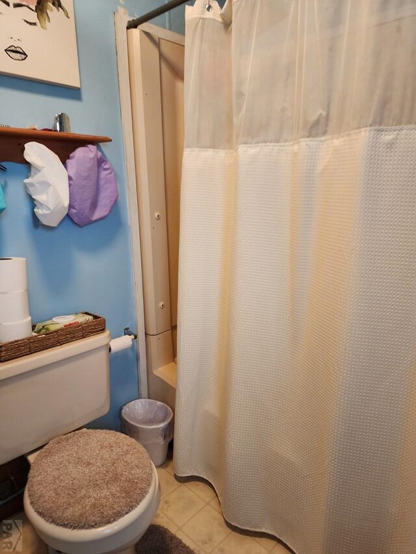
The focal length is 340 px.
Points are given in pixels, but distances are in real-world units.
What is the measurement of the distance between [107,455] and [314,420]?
68cm

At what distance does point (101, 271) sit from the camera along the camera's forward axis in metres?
1.49

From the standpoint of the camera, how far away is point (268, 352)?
1.17 meters

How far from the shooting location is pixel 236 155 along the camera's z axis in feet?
3.68

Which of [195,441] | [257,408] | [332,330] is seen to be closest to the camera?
[332,330]

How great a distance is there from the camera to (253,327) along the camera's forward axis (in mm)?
1178

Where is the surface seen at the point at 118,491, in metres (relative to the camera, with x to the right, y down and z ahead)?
(-0.26, 0.62, 0.98)

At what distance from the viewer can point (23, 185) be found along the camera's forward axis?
1.22 meters

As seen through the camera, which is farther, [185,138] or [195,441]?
[195,441]

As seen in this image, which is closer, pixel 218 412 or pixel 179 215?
pixel 218 412

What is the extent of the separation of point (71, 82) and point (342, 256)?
114 centimetres

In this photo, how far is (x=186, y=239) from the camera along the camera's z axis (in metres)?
1.28

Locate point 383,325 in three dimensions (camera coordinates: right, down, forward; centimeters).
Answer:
(47, 13, 91)

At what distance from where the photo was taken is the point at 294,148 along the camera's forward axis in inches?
40.3

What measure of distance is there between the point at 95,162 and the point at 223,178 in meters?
0.49

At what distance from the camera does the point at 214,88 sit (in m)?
1.18

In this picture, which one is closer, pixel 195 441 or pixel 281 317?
pixel 281 317

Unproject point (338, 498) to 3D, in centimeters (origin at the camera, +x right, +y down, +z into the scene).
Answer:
(40, 68, 104)

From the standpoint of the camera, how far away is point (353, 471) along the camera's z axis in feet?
3.31

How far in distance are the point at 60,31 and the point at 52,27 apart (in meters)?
0.02

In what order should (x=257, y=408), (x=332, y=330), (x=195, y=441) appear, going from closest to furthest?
1. (x=332, y=330)
2. (x=257, y=408)
3. (x=195, y=441)

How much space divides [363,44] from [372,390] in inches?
35.2

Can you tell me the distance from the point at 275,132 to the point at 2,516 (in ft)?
5.78
